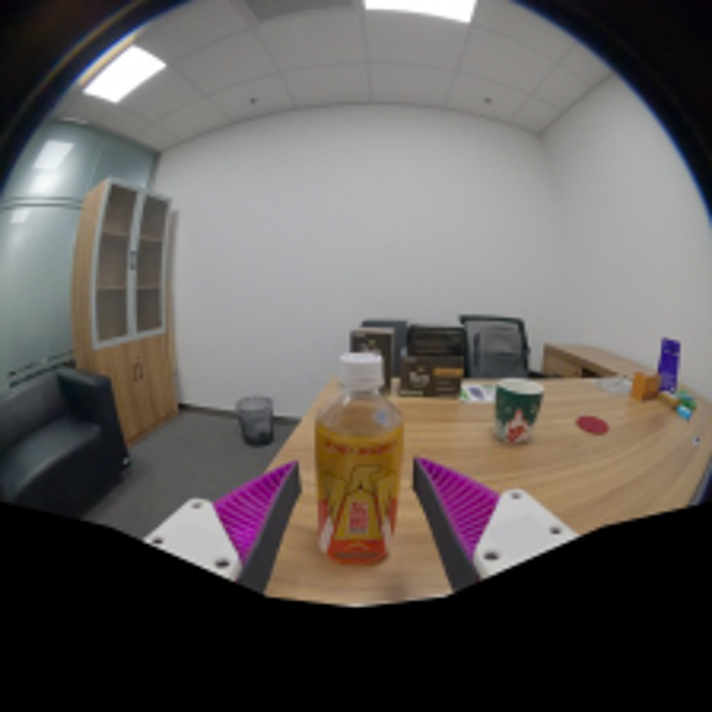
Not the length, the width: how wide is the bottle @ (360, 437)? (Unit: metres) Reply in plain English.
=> The bottle @ (360, 437) has a width of 0.058 m.
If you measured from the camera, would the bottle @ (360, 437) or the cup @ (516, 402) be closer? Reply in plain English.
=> Weighing the bottle @ (360, 437) against the cup @ (516, 402) for camera distance, the nearer is the bottle.
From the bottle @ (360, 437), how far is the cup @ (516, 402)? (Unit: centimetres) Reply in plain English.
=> Straight-line distance, the bottle @ (360, 437) to the cup @ (516, 402): 32.2 cm.
